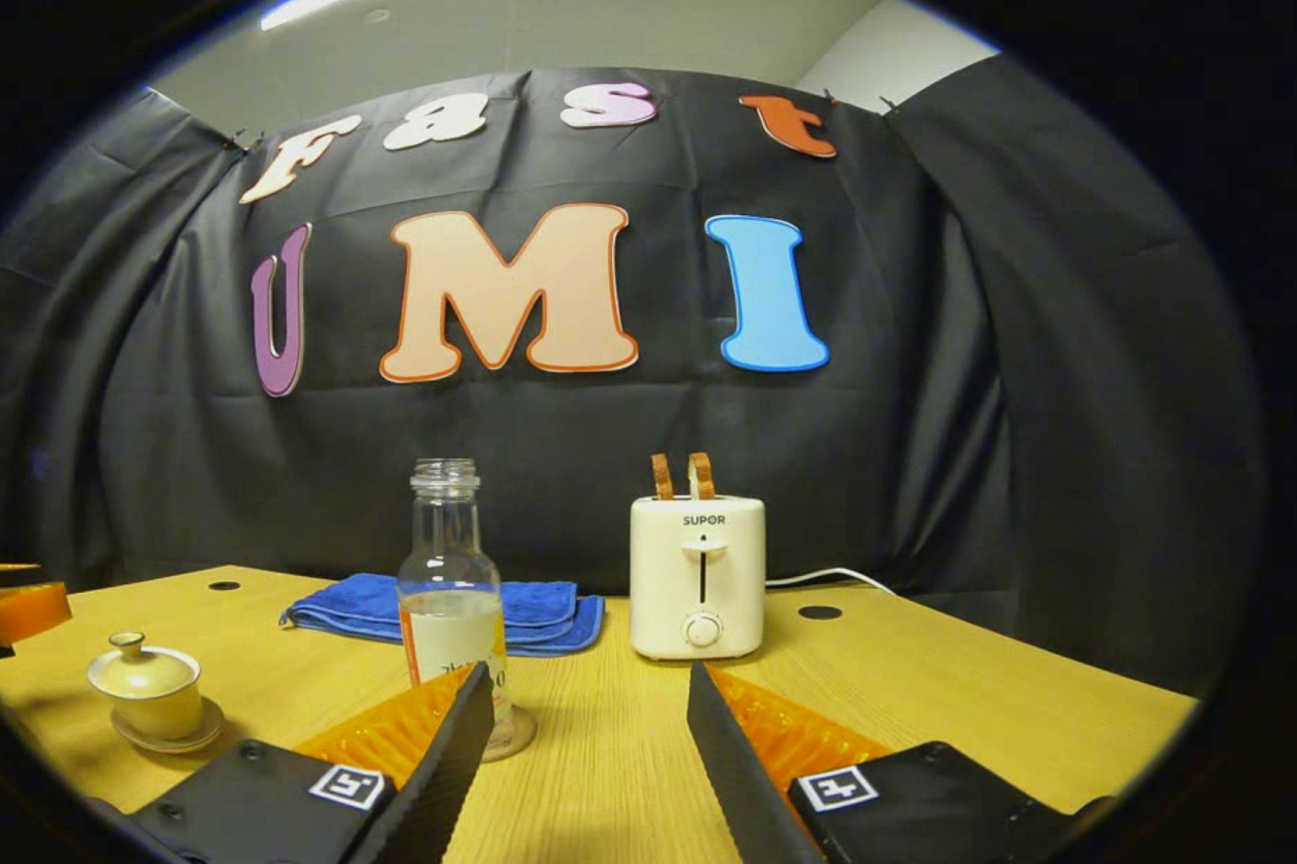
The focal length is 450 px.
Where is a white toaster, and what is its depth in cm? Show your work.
Pixel: (695, 575)
Endpoints: (629, 577), (765, 577)
Span in the image = 765 - 629 = 136 px
Physical span ≈ 12.0 cm
Distance = focal length · physical span / span in the image = 450 · 12.0 / 136 = 39.7 cm
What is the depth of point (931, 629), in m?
0.36
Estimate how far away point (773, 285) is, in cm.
56.3
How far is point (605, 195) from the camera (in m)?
0.57
